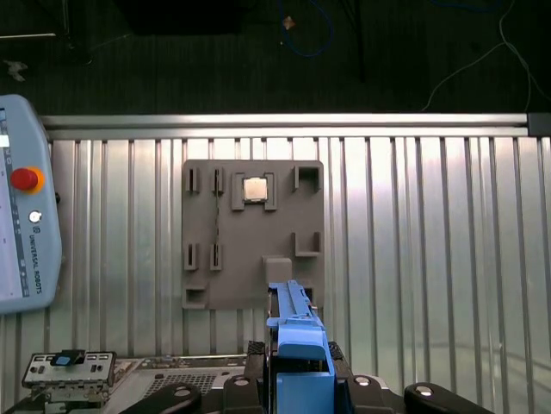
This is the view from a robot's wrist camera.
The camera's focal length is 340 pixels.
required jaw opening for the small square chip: 3.3 cm
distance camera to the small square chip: 48.9 cm
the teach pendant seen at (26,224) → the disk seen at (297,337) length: 48.1 cm
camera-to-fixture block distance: 49.6 cm
